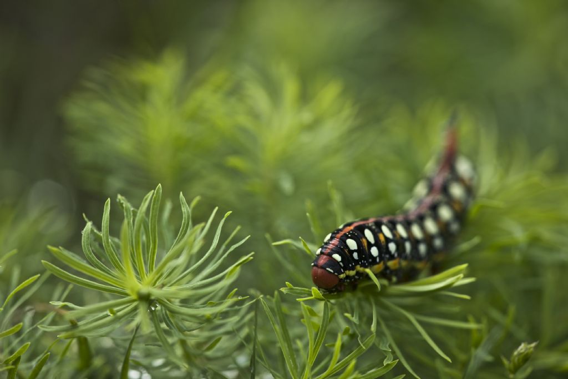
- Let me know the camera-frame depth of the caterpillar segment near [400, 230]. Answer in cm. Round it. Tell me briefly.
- 17 centimetres.
